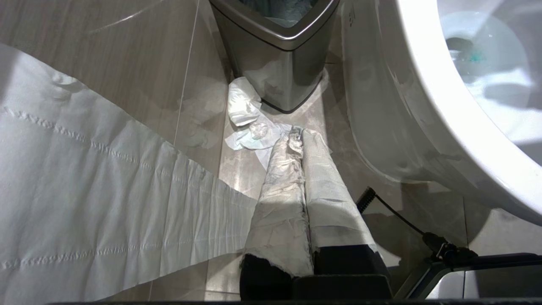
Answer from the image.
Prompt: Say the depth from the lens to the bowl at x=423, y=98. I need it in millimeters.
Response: 324

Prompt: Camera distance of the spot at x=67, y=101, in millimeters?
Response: 122

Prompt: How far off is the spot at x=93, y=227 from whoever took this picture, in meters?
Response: 0.139

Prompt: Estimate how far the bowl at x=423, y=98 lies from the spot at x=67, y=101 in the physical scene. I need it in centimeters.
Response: 33.6

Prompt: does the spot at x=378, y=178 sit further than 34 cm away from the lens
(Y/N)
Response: Y

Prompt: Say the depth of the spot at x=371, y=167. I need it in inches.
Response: 28.2

